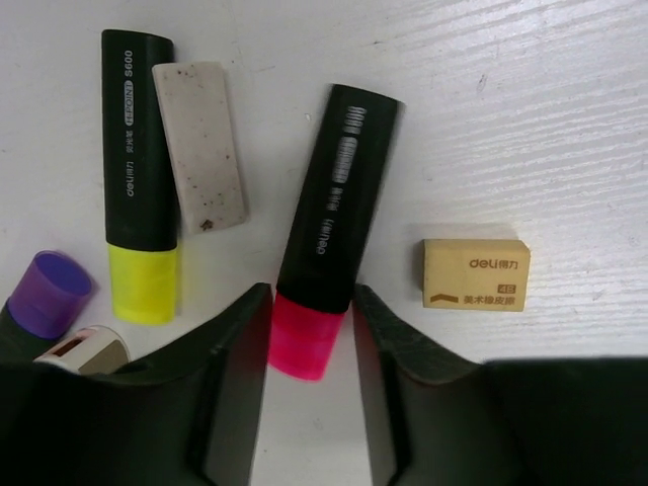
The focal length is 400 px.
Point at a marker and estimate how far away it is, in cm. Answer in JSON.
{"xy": [331, 223], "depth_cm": 12.7}
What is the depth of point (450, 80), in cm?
12.1
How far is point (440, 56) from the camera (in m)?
0.119
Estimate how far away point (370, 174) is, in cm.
12.3
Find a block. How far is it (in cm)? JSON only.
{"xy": [471, 273], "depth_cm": 12.7}
